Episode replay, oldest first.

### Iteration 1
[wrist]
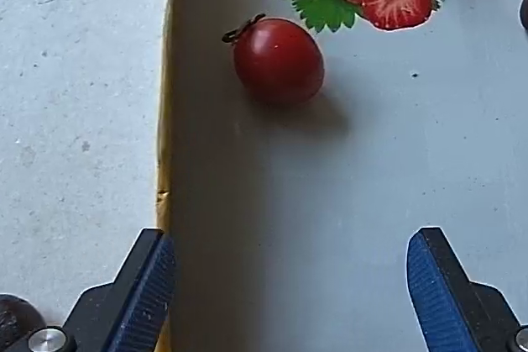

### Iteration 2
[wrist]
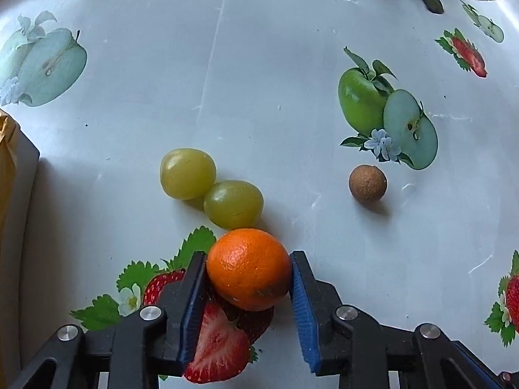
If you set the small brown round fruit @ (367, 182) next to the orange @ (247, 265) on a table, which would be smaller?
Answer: the small brown round fruit
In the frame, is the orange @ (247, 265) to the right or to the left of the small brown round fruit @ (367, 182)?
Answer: left
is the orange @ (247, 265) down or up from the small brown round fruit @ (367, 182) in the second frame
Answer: down
